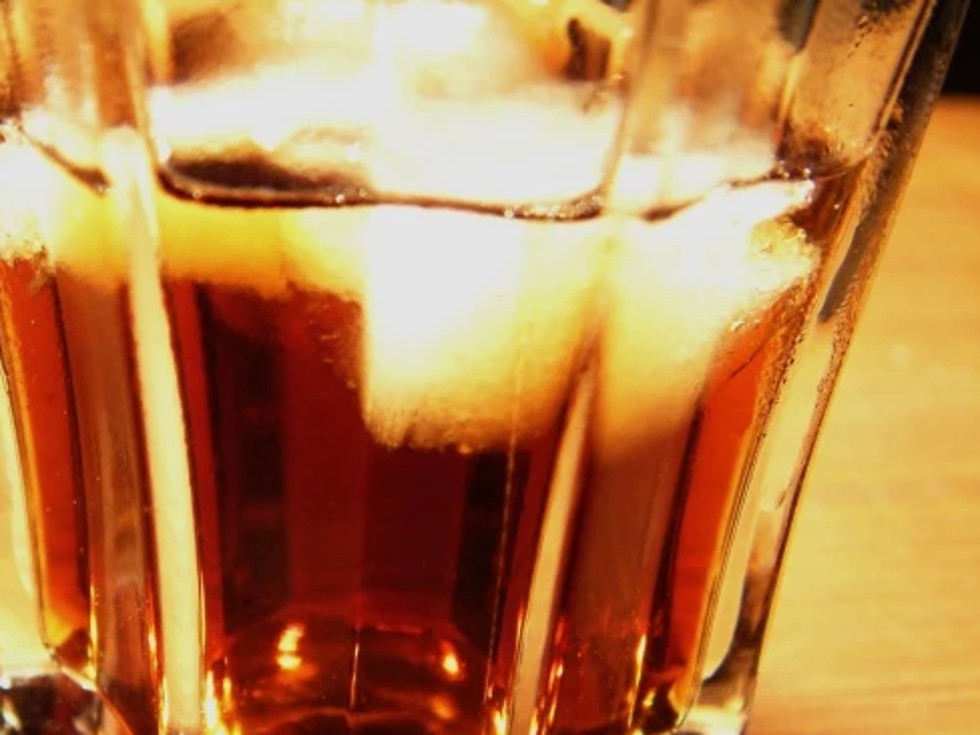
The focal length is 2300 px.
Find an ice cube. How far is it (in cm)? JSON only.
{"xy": [691, 302], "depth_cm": 17.7}
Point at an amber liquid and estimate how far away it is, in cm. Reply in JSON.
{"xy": [370, 531], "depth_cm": 18.9}
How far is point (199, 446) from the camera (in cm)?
18.5
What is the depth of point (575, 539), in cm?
18.7
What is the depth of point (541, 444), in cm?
18.2
